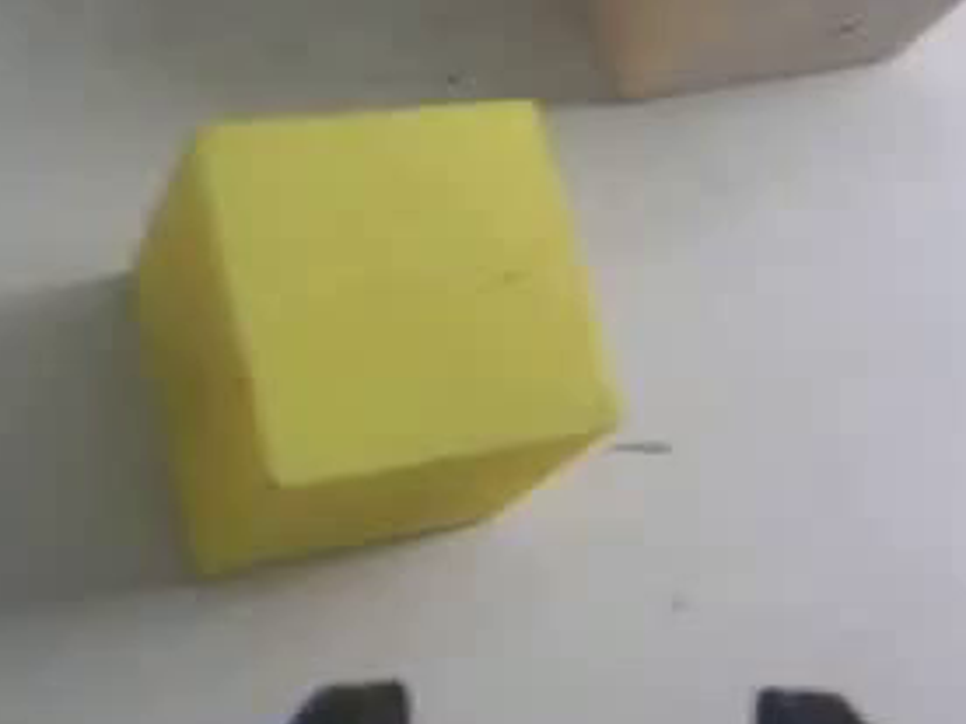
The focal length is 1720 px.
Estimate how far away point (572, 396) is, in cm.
27.5
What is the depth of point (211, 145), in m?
0.267
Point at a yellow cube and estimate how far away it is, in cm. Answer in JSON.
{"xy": [372, 348], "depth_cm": 26.5}
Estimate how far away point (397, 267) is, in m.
0.271
